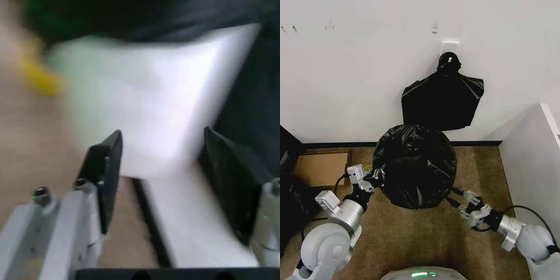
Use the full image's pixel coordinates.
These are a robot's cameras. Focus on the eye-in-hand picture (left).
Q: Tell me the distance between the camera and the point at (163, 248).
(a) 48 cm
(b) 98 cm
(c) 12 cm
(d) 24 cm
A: a
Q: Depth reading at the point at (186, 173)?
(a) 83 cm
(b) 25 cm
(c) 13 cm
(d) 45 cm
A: d
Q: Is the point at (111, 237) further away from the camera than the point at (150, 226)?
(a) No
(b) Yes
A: a
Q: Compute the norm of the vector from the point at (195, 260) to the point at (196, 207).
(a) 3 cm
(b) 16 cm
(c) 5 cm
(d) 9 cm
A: d
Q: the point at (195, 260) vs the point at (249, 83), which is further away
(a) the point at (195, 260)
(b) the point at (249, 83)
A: a
